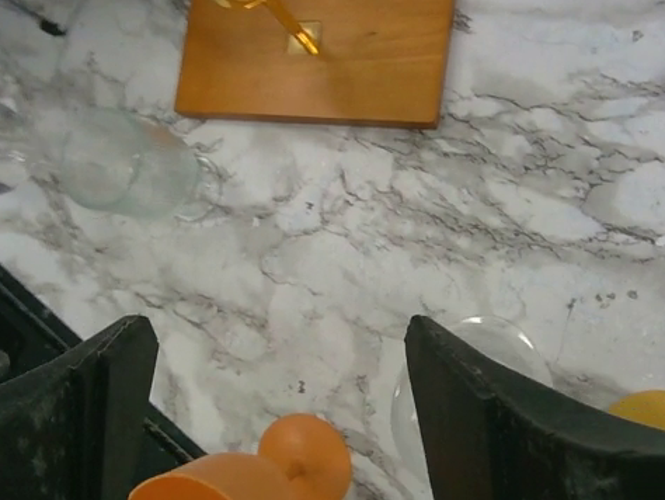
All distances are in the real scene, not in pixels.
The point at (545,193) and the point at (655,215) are 2.6 in apart.
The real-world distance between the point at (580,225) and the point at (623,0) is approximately 5.9 in.
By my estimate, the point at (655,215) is 13.9 in from the camera.
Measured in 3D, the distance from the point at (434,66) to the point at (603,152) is 4.9 in.
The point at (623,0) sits 14.5 in from the camera.
